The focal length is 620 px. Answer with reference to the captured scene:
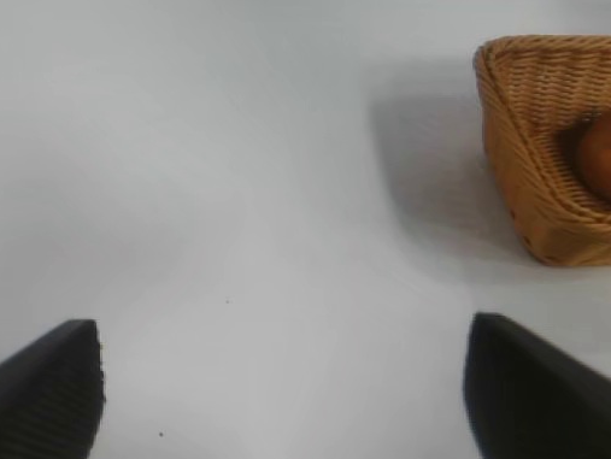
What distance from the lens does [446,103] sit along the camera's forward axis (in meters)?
0.57

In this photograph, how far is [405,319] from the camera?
0.42m

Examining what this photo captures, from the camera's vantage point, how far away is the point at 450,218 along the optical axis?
0.48m

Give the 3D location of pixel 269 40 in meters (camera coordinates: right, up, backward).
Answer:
(-0.036, 0.187, -0.616)

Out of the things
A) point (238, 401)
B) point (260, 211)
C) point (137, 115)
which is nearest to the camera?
point (238, 401)

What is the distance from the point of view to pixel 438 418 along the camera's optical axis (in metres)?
0.37

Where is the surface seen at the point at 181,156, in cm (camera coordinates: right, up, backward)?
(-10.1, 6.0, -50.5)

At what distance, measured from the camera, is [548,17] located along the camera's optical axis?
2.227 feet

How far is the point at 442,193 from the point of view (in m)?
0.50

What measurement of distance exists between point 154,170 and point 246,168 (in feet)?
0.24

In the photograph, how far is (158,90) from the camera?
21.89 inches

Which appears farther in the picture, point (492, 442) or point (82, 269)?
point (82, 269)

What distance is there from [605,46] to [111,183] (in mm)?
406

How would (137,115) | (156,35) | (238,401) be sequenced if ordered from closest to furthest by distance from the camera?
1. (238,401)
2. (137,115)
3. (156,35)

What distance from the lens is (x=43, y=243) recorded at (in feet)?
1.44

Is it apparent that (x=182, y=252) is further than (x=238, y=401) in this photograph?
Yes

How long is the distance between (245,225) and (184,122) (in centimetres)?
12.8

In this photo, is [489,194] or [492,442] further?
[489,194]

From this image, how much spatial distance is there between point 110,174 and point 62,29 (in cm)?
20.8

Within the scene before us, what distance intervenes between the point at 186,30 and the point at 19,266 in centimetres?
30.4

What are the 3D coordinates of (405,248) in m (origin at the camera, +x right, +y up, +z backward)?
(0.073, -0.014, -0.459)

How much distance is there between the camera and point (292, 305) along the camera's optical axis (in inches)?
16.52
